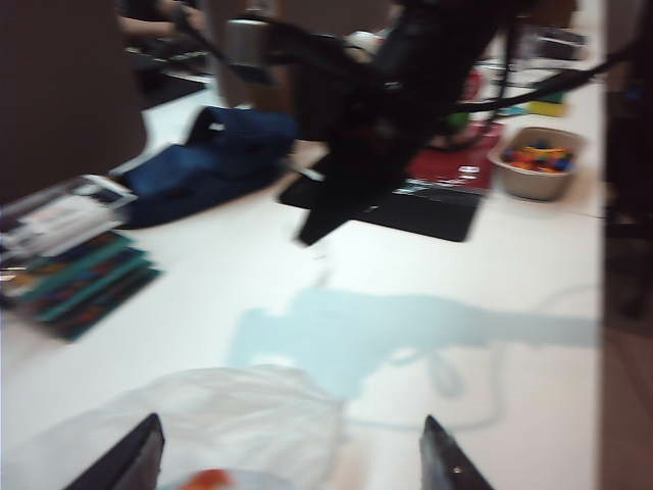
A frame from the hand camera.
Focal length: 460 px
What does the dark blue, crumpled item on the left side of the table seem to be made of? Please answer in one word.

Fabric

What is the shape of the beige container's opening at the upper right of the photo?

A rounded rectangle

What distance is the bag @ x=236, y=419 from the camera at?

39.0 centimeters.

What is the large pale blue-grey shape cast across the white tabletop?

It is a shadow, apparently that of the dark robotic arm above the table.

Can you estimate how far the spot @ x=429, y=209 is from point x=206, y=394?

39.2 centimeters.

What's the range from the camera to point x=206, y=394?

41.1 centimeters.

Find the depth of point x=185, y=324.

48.3 centimeters.

